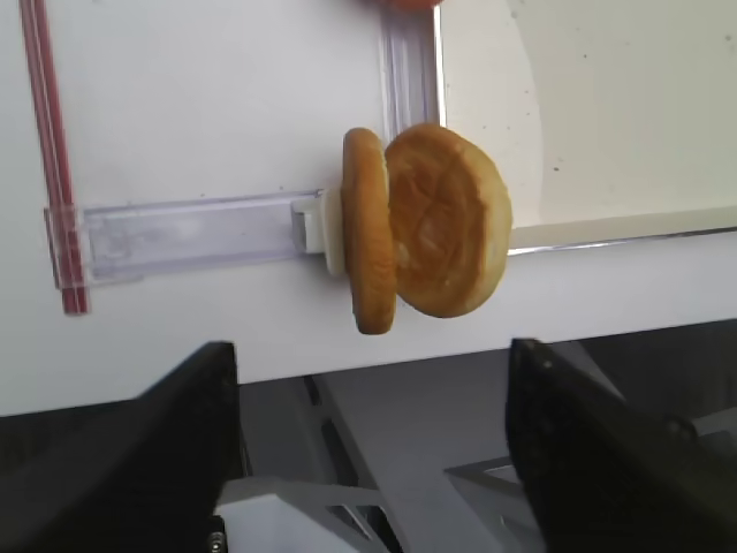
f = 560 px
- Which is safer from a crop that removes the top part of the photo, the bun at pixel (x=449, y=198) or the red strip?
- the bun
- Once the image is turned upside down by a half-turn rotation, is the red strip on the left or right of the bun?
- right
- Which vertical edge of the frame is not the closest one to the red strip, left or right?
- right
